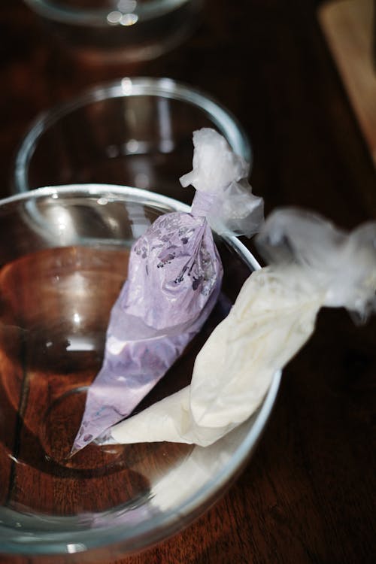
Q: the depth at the spot at (99, 475)?
Options: 111.4 cm | 302.4 cm | 67.6 cm | 183.6 cm
A: 67.6 cm
Q: Tell me: the crinkled plastic at (162, 294) or the glass bowl in background at (123, 137), which is nearer the camera?
Options: the glass bowl in background | the crinkled plastic
A: the crinkled plastic
Q: Depth estimate for the spot at (90, 429), please.
Options: 68.8 cm | 46.6 cm | 31.6 cm
A: 68.8 cm
Q: Estimate how far from the lens the spot at (322, 392) is.
Options: 195.7 cm | 45.5 cm | 74.0 cm | 120.3 cm
A: 74.0 cm
Q: From where this photo was taken, how far away is the spot at (338, 382)?
Options: 47.7 cm | 116.0 cm | 30.6 cm | 74.4 cm
A: 74.4 cm
